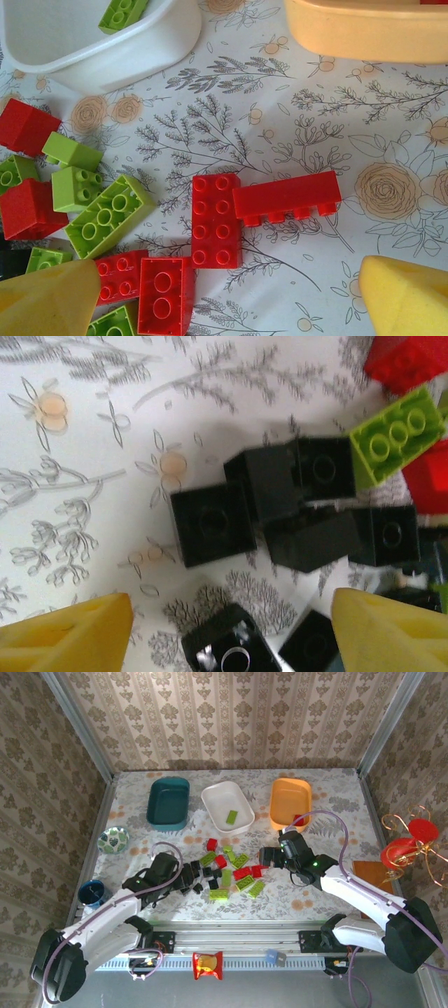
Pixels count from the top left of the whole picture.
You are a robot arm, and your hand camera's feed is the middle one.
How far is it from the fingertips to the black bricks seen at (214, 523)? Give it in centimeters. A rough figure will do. 4 cm
